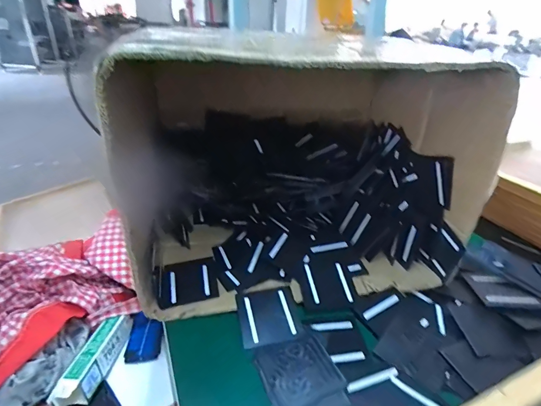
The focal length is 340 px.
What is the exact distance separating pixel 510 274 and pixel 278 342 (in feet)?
1.257

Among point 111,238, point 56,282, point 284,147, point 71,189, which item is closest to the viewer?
point 56,282

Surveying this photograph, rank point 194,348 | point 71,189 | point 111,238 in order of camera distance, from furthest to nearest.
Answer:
point 71,189 → point 111,238 → point 194,348

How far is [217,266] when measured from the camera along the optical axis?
545 mm

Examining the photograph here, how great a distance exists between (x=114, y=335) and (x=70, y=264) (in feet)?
0.494

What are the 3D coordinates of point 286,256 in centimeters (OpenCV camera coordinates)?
(2.4, 8.3, 52.7)

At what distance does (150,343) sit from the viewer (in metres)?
0.515

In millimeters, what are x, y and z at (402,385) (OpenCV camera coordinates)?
(147, 204, 381)

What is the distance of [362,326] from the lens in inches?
17.64

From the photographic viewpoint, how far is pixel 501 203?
640 millimetres

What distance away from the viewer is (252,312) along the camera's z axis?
45.5 centimetres

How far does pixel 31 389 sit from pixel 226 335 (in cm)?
25.1

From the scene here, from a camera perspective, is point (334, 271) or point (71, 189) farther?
point (71, 189)

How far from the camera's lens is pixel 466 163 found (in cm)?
47.3

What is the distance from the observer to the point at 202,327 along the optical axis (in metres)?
0.449

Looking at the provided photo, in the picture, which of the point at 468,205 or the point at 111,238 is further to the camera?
the point at 111,238

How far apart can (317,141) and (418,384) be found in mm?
457

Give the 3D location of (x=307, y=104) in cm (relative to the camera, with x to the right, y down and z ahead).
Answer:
(8.5, -22.4, 77.3)

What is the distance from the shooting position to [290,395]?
1.203 ft

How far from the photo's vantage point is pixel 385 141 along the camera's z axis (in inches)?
26.09

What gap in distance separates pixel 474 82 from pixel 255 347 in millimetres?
435

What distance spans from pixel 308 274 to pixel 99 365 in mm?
307

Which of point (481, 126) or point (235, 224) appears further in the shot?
point (235, 224)
